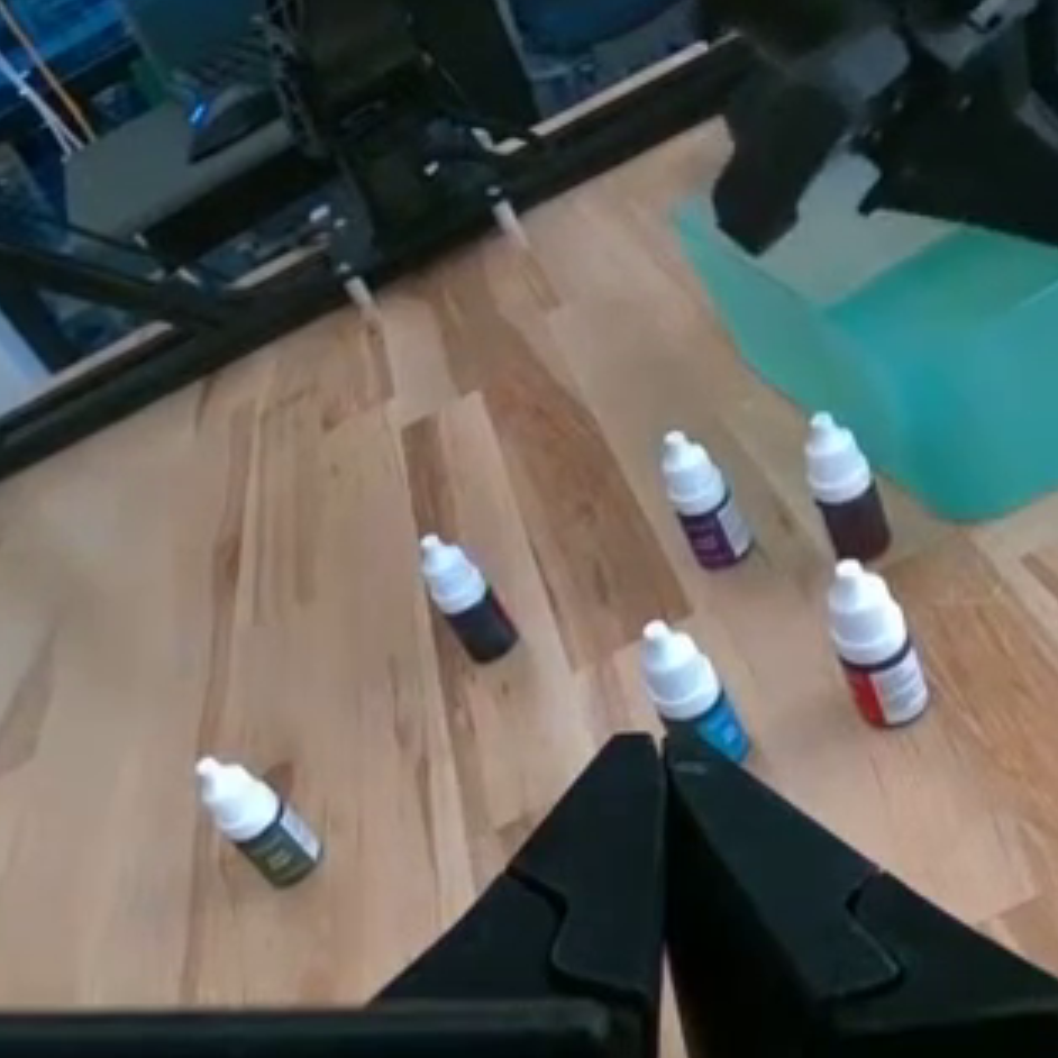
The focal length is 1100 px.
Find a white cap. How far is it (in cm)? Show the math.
Location: (685, 689)
Opposite edges: (651, 621), (698, 715)
Apparent span = sqrt((698 - 651)**2 + (715 - 621)**2) = 105 px
Actual span ~ 2.7 cm
Distance from the camera = focal length * actual span / apparent span = 1100 * 2.7 / 105 = 28.3 cm
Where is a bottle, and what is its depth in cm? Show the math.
Location: (466, 604)
Opposite edges: (425, 541), (501, 655)
Apparent span = sqrt((501 - 425)**2 + (655 - 541)**2) = 137 px
Actual span ~ 4.7 cm
Distance from the camera = focal length * actual span / apparent span = 1100 * 4.7 / 137 = 37.7 cm
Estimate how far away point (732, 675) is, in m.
0.322
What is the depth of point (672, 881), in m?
0.084
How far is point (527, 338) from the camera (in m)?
0.566
